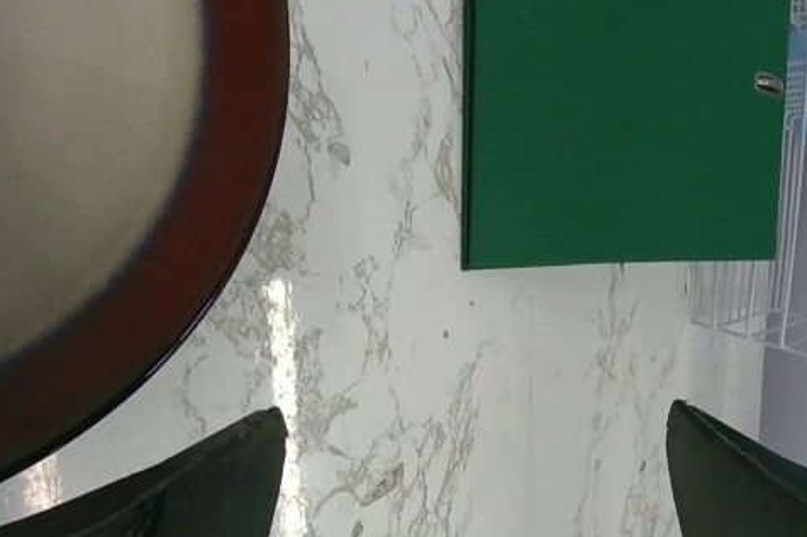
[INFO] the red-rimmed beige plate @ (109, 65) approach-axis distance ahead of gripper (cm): 7
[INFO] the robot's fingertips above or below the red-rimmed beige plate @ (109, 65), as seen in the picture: below
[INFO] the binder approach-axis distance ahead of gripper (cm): 26
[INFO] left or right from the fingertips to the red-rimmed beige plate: left
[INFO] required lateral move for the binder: right
